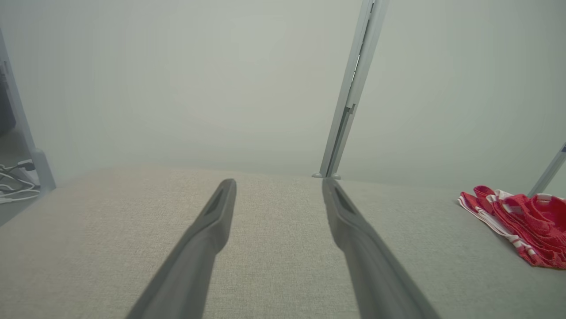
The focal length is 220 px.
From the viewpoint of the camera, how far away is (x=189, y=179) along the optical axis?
1.361 feet

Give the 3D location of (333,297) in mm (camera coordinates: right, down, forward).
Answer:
(54, 138, 229)

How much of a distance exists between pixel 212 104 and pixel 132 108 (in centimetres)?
23.5

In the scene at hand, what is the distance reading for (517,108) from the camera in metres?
0.76

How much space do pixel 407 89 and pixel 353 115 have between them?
0.632 ft

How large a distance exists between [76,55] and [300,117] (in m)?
0.66

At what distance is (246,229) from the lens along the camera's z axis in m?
0.30

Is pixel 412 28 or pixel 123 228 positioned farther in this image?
pixel 412 28

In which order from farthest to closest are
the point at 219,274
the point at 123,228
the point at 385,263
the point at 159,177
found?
the point at 159,177
the point at 123,228
the point at 219,274
the point at 385,263

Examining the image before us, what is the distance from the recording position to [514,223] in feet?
1.23

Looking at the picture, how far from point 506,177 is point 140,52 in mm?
1416

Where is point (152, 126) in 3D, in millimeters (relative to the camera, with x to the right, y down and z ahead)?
(-404, -131, 667)

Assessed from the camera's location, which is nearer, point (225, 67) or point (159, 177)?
point (159, 177)

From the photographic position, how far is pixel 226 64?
0.62 m

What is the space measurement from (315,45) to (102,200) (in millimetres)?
632

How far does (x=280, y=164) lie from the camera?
2.517ft

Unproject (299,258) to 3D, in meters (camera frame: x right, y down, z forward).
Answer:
(0.020, 0.111, 0.268)

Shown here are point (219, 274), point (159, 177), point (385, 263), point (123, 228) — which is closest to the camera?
point (385, 263)

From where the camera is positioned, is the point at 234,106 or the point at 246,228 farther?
the point at 234,106

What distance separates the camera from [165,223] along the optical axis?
29.2 cm

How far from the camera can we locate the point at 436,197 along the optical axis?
491mm

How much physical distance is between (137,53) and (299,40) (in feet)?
1.48

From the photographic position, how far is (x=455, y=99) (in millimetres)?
733
